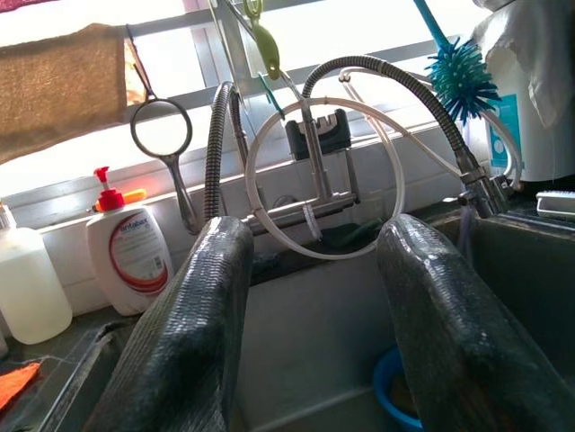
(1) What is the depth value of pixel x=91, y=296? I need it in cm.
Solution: 50.7 centimeters.
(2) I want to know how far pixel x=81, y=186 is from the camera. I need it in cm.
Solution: 56.4 centimeters.
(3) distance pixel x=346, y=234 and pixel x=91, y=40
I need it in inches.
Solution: 17.3 inches.
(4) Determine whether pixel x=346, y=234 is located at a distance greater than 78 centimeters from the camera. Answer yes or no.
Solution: No.
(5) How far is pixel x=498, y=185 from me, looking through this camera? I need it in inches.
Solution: 14.9 inches.
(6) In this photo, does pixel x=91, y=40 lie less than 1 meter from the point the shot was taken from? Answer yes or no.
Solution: Yes.
